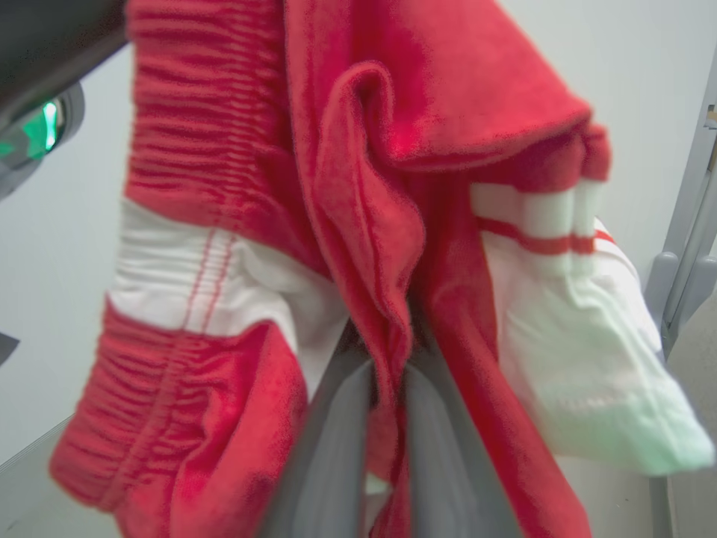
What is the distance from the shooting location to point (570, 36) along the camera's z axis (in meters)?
0.663

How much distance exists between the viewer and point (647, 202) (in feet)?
2.287

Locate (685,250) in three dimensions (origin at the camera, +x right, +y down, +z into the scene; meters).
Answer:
(0.657, -0.039, 0.688)

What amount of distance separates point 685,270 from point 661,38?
43.4cm

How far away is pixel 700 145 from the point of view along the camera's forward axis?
62.0 centimetres

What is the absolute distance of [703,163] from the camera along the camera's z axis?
0.627m

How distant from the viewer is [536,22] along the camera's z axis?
0.680m

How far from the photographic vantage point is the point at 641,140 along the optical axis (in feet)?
2.187

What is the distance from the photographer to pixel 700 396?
389mm

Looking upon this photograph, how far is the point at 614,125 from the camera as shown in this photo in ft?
2.226

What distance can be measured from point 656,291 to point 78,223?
1187 mm

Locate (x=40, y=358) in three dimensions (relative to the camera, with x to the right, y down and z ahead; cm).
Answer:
(-61.5, 17.2, 69.8)

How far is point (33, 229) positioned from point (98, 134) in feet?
0.705

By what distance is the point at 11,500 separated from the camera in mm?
617

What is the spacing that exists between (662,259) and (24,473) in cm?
134.2

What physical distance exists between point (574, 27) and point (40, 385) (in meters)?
1.224

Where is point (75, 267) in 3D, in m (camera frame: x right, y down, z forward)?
(-0.559, -0.004, 0.734)

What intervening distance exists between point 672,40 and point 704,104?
0.122 meters
